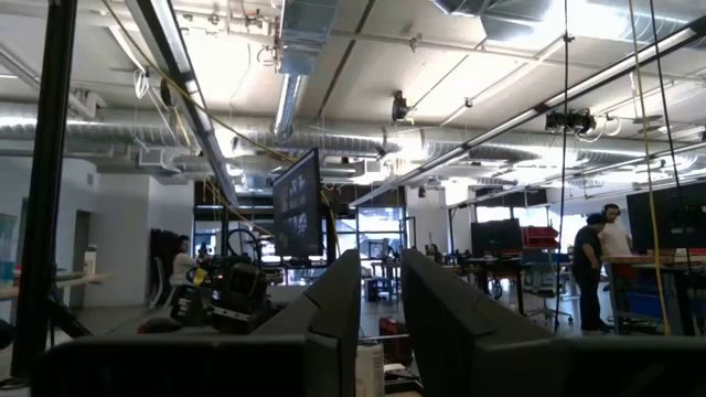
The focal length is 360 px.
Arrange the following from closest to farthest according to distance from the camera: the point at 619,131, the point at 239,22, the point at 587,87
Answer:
1. the point at 239,22
2. the point at 587,87
3. the point at 619,131

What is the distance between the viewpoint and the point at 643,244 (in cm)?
247.5

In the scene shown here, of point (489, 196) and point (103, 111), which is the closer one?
point (103, 111)

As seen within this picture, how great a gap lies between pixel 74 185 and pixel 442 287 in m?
5.77

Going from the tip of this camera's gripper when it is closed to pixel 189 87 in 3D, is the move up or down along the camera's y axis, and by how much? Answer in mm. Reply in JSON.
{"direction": "up", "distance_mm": 861}

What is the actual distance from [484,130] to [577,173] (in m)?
1.65

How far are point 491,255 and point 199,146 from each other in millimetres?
3529

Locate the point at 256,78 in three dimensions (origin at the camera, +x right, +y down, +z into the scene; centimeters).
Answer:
(-86.7, -112.5, 327.5)

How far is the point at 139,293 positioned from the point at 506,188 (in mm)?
5172

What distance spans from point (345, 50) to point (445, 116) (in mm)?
1695

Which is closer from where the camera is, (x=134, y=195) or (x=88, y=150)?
(x=88, y=150)

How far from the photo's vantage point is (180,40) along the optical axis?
219.9 centimetres

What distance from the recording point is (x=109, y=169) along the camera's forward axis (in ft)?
16.36

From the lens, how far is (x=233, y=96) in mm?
3572

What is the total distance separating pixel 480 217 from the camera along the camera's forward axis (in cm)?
499.4

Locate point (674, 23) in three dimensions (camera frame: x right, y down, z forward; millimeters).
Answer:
(1996, -1095, 2189)

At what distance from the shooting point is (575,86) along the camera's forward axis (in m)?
2.93

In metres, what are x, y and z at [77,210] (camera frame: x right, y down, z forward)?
(-3.529, 0.113, 4.577)

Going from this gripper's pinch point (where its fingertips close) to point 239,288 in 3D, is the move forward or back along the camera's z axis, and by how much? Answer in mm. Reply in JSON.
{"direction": "forward", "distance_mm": 495}

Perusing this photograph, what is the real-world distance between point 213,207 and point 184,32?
2775mm

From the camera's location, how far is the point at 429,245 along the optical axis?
15.995 ft

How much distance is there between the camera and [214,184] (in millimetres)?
4833

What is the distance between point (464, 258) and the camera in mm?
4292

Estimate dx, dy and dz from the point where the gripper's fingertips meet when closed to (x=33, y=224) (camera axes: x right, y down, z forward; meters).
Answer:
(-0.541, 0.020, 0.483)

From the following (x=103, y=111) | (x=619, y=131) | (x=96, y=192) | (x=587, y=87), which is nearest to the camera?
(x=587, y=87)

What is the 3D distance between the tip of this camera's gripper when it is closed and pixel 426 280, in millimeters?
28

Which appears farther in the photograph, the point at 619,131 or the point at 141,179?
the point at 141,179
